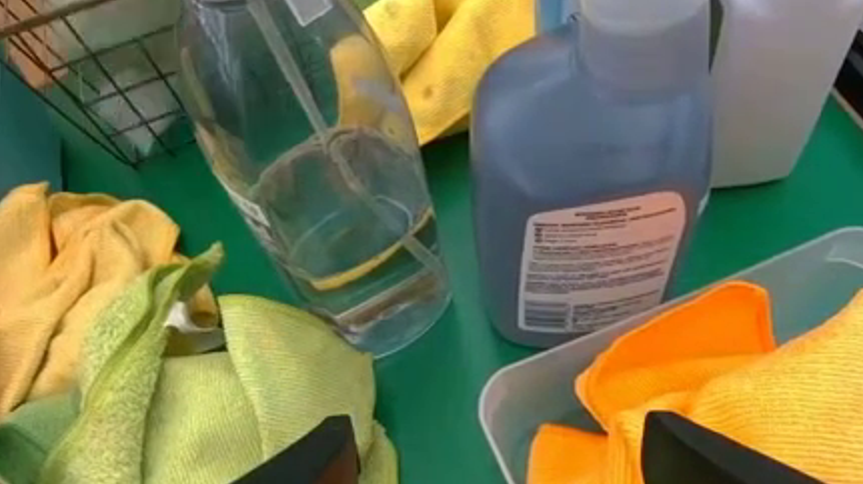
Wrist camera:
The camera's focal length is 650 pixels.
1. How far apart are the fingertips and the orange towel @ <851, 403>?
About 15.6 cm from the orange towel @ <851, 403>.
2. What does the arm have to do, in the gripper's frame, to bring its fingertips to the green towel @ <119, 455>?
Roughly 14.5 cm left, 8.8 cm down and 14.7 cm forward.
